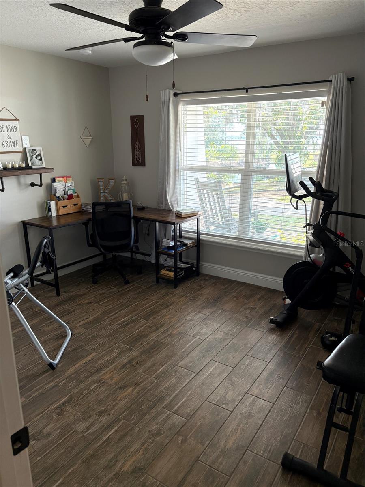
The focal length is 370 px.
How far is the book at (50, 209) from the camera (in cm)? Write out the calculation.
Edge pixels: (51, 200), (51, 216)
Physical size ≈ 18.3 cm
Apparent size = 216 - 200 = 16 px
Distance from the camera = focal length · physical size / apparent size = 370 · 18.3 / 16 = 423.2 cm
